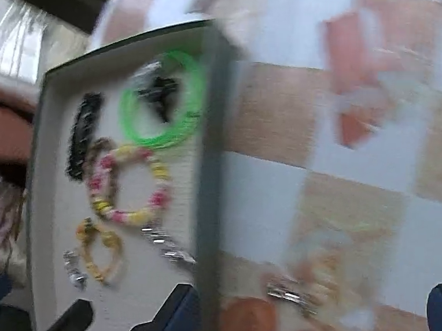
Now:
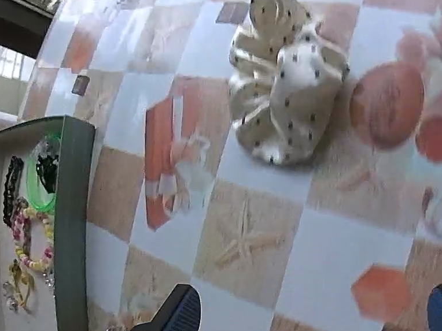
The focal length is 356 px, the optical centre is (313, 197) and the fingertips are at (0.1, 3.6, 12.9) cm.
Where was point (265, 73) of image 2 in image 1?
out of view
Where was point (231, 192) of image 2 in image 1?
out of view
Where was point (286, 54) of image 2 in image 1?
out of view
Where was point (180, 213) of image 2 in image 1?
[392, 127]
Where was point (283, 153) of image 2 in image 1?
out of view
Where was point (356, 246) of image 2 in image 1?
out of view
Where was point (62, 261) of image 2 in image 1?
[202, 198]
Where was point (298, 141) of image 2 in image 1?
out of view
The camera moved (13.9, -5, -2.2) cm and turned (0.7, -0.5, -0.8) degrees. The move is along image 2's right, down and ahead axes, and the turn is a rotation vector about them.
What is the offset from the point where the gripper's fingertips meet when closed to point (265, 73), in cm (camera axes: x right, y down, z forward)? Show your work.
Match in image 1: out of view, so can't triangulate
Depth by eye ~ 19.7 cm
Right of the camera ~ -2.8 cm
Down from the camera ~ -7.2 cm
Offset = (right, down, depth) - fingertips = (-2.8, -7.2, 19.7) - (0.1, 3.6, 12.9) = (-2.9, -10.8, 6.8) cm
Between the fingers? no
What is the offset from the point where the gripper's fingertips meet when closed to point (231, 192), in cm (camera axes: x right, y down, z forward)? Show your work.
Match in image 1: out of view, so can't triangulate
Depth by eye ~ 22.0 cm
Right of the camera = (x - centre x) * depth / focal length = (231 - 313) * 22.0 / 356 = -5.1 cm
Down from the camera = (y - centre y) * depth / focal length = (192 - 197) * 22.0 / 356 = -0.3 cm
Offset = (right, down, depth) - fingertips = (-5.1, -0.3, 22.0) - (0.1, 3.6, 12.9) = (-5.2, -3.9, 9.1) cm
Between the fingers? no
